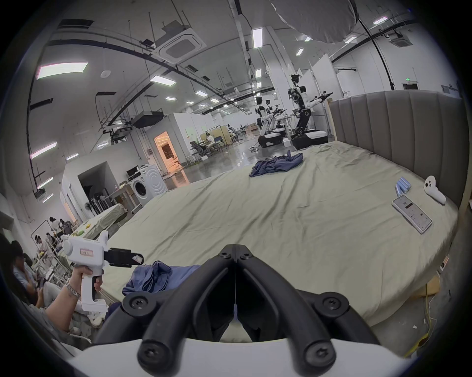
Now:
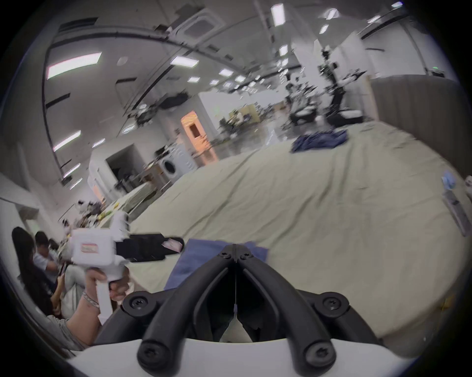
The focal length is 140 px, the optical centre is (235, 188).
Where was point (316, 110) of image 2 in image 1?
[284, 131]
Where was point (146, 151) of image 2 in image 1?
[117, 170]
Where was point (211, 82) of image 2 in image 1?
[187, 102]
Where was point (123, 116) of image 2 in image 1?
[99, 131]
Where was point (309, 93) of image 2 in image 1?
[278, 115]
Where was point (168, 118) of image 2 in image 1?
[141, 137]
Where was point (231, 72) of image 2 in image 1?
[206, 93]
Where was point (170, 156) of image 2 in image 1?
[142, 177]
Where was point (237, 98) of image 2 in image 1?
[211, 120]
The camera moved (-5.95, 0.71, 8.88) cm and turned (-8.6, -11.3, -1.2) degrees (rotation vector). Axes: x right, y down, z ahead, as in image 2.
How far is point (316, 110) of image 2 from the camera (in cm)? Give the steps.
Same point in image 1: (284, 131)
Lens distortion: too large to triangulate
Depth: about 340.1 cm
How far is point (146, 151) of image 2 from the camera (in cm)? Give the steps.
Same point in image 1: (117, 170)
Lens distortion: too large to triangulate
Depth: about 640.2 cm
